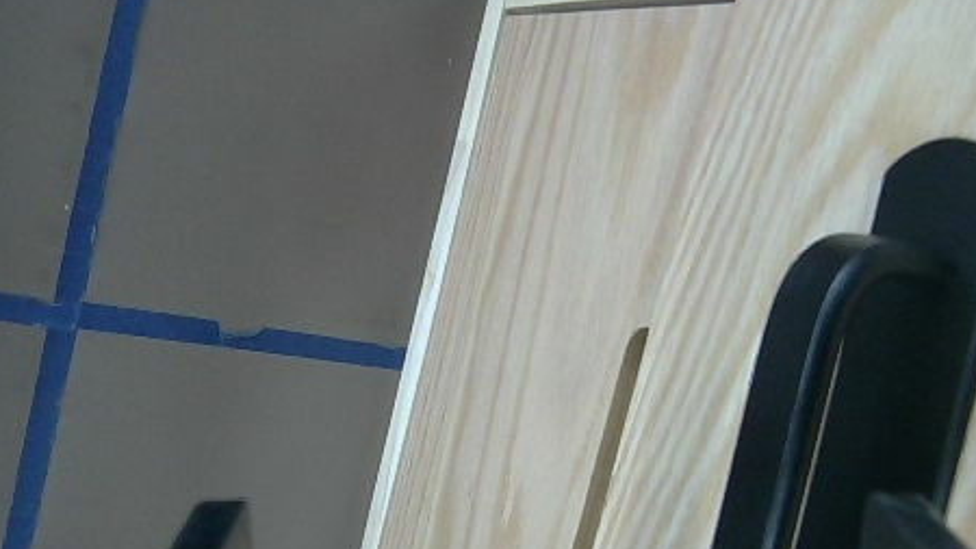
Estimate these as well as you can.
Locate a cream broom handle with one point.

I can't see the cream broom handle here.

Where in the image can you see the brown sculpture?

I don't see a brown sculpture.

